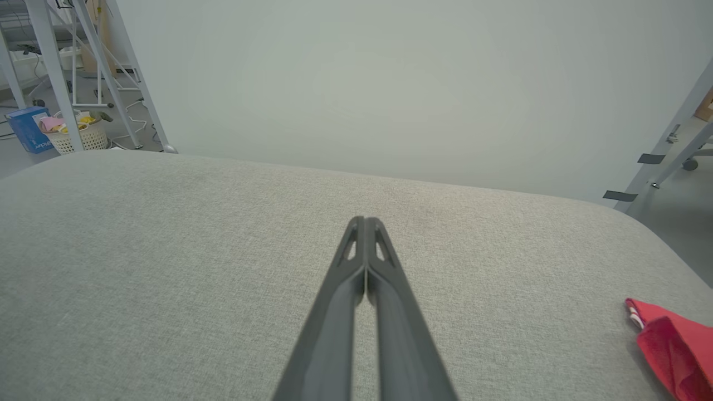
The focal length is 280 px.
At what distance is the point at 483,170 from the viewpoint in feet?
2.015

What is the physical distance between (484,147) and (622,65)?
258 millimetres

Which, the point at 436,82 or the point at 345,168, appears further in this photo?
the point at 345,168

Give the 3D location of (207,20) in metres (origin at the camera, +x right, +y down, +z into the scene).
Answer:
(-0.313, -0.379, 0.568)

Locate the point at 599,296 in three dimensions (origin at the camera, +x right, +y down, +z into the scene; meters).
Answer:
(0.243, 0.097, 0.262)

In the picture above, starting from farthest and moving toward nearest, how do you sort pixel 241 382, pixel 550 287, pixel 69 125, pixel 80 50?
1. pixel 80 50
2. pixel 69 125
3. pixel 550 287
4. pixel 241 382

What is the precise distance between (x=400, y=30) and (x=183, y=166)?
1.487ft

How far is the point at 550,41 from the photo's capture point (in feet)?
1.487

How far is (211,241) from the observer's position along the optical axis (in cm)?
30.0

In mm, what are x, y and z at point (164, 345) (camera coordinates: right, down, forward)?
(-151, 117, 212)

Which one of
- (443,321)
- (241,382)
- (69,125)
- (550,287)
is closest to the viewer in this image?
(241,382)

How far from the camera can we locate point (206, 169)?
1.474 ft

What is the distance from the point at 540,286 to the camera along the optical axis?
0.268 m

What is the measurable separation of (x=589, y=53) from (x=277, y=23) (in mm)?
573

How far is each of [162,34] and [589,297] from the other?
2.934 feet

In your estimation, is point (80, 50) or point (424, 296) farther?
point (80, 50)

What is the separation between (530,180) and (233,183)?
0.605 m

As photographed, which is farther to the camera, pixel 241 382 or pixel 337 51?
pixel 337 51

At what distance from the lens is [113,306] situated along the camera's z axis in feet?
0.773

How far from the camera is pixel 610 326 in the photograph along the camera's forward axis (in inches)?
9.25

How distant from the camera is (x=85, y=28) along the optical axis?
42.65 inches

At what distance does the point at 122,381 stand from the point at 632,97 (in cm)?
79.3

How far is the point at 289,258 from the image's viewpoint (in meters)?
0.284
